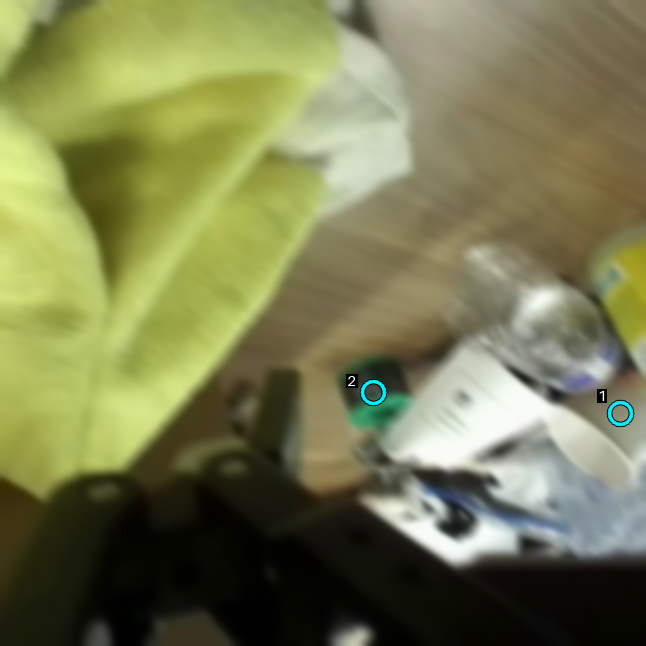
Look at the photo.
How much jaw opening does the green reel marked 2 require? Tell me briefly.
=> Somewhere near 4.5 cm.
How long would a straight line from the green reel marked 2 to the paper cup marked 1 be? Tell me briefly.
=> Just about 21.7 cm.
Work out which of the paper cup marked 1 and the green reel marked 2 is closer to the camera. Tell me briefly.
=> The green reel is nearer.
